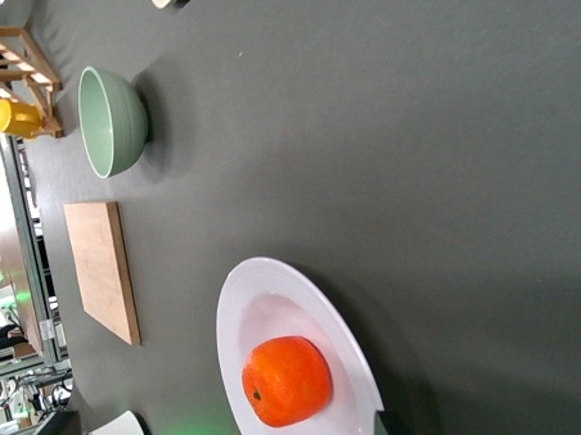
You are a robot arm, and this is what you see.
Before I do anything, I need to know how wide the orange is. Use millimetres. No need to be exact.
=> 65 millimetres
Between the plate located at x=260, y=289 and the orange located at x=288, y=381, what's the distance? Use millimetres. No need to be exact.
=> 80 millimetres
